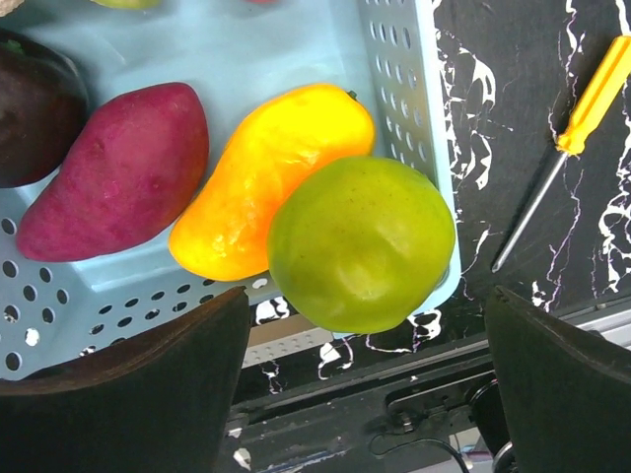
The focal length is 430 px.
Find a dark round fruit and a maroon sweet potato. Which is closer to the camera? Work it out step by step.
Dark round fruit: at (13, 118), depth ~ 15.9 cm
Maroon sweet potato: at (117, 182), depth ~ 18.0 cm
Compare the depths: 15.9 < 18.0
Answer: dark round fruit
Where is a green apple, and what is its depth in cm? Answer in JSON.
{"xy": [363, 241], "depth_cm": 14.8}
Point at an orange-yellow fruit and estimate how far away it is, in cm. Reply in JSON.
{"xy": [269, 177], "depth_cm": 19.2}
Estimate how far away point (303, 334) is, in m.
0.199
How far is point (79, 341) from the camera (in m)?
0.215
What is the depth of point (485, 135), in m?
0.260
